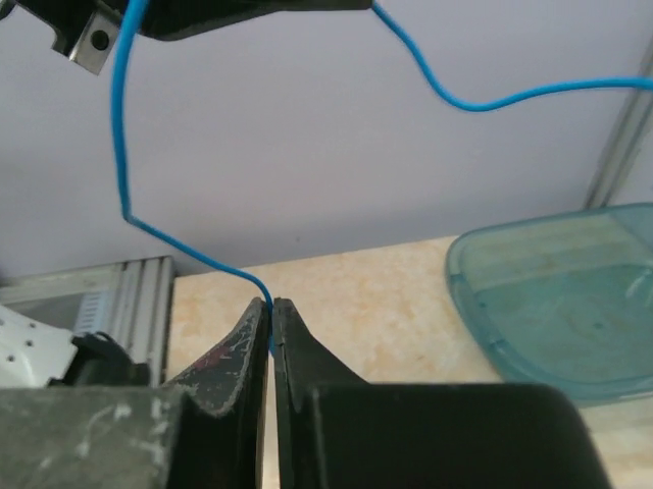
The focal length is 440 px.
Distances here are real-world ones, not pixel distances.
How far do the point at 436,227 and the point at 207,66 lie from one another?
0.45 meters

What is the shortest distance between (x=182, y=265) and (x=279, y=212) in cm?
18.4

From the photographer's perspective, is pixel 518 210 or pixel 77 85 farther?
pixel 518 210

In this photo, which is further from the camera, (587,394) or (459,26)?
(459,26)

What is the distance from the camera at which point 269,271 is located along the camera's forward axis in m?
0.68

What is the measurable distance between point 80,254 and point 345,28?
1.684 ft

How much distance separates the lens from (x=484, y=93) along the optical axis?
2.074 ft

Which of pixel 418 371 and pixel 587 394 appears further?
pixel 418 371

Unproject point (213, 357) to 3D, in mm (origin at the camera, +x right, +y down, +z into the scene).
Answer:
(-24, 24, 92)

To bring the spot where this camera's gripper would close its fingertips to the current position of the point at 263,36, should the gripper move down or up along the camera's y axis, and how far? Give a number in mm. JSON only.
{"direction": "up", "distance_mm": 271}

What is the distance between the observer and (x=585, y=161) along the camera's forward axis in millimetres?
745

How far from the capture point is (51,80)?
50.1cm

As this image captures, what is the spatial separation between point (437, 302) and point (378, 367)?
0.14 m

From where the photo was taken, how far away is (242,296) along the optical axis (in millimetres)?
636

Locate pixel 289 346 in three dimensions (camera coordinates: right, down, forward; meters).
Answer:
(-0.009, 0.023, 0.099)

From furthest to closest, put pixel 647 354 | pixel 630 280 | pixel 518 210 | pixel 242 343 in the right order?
pixel 518 210 → pixel 630 280 → pixel 647 354 → pixel 242 343

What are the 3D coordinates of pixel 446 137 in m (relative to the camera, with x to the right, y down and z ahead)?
(0.173, -0.157, 0.663)

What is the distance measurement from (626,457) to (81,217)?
72.6 centimetres

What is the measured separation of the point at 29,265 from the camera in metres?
0.66

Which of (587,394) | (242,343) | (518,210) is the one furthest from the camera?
(518,210)

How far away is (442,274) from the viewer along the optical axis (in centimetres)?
65.9

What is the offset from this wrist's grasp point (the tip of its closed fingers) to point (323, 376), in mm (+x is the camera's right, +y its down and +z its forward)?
(18, 3, -65)

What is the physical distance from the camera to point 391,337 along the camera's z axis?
0.58m

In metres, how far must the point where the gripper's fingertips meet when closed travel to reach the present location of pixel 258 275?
0.53

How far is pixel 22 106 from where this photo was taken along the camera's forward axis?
20.07 inches

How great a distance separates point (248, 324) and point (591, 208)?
84.3cm

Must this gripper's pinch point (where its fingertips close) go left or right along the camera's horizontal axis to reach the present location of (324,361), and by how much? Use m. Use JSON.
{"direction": "right", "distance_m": 0.018}
